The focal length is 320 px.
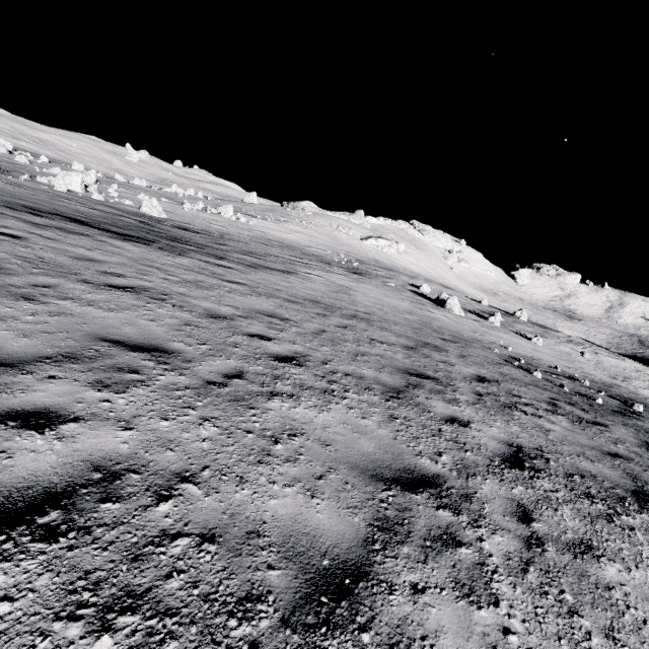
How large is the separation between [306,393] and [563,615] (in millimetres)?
3504

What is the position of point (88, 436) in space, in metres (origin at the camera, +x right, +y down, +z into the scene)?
(-2.14, 1.02, 2.95)

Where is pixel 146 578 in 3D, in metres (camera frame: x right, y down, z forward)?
(-1.12, 1.60, 2.05)

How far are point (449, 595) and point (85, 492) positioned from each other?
2.94m

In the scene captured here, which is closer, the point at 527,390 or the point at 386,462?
the point at 386,462

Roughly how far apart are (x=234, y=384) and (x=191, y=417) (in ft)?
3.29

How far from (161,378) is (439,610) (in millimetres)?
3733

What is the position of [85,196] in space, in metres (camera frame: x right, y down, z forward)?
(-16.52, -8.88, 22.45)

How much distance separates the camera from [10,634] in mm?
1637

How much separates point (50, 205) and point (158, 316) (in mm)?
13464

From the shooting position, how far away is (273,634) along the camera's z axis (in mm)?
1977

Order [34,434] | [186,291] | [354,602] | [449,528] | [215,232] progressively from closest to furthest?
[354,602] → [34,434] → [449,528] → [186,291] → [215,232]

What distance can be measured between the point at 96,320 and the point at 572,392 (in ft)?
46.6

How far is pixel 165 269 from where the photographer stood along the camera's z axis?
9.91m

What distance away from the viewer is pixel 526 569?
3.07 meters

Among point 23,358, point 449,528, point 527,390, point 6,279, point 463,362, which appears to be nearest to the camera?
point 449,528

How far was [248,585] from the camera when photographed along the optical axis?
219 centimetres

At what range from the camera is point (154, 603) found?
1.94 meters

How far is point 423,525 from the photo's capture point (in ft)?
10.5

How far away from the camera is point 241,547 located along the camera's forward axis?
2.43 meters

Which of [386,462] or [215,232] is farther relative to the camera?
[215,232]

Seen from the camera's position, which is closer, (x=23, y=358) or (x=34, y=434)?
(x=34, y=434)

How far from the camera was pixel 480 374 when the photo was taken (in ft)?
31.5
